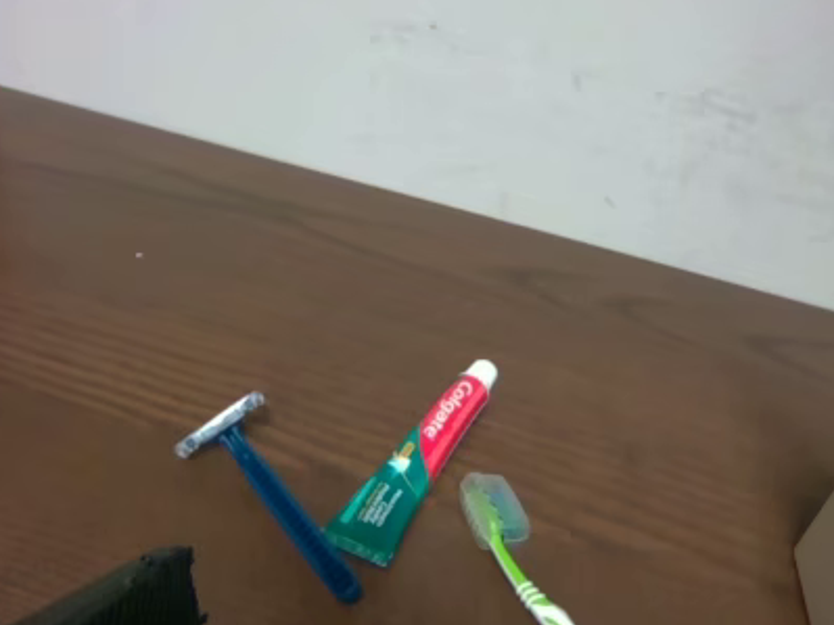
**Question:** How far are the pincers' tips from the green toothbrush at (492, 504)? (in cm)
**Answer:** About 23.0 cm.

**Question:** Is my hand nearer to the toothpaste tube at (366, 531) or to the blue razor at (222, 429)?
**Answer:** The toothpaste tube.

